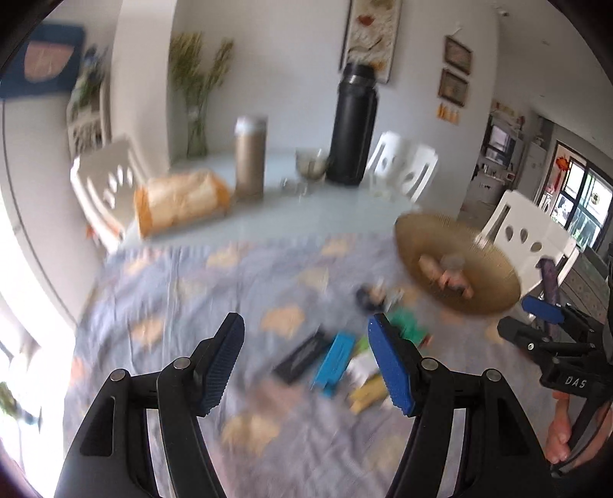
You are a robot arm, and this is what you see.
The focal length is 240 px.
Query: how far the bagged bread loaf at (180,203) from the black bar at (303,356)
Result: 346 millimetres
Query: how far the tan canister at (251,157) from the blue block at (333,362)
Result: 432 millimetres
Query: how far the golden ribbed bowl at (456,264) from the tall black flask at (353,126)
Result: 443 millimetres
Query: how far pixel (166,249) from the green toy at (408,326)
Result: 388 millimetres
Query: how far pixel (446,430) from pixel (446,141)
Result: 1617 millimetres
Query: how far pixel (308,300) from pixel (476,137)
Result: 1737 millimetres
